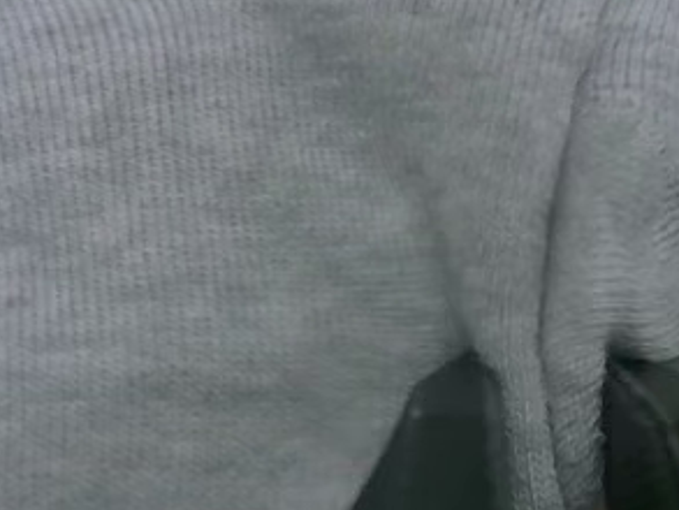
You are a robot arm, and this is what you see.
| pixel 193,265 distance from viewpoint | 9.6 cm |
| depth of pixel 137,441 | 9.0 cm |
| distance from pixel 91,126 to pixel 56,28 | 1.3 cm |
| pixel 91,126 camera range | 10.1 cm |
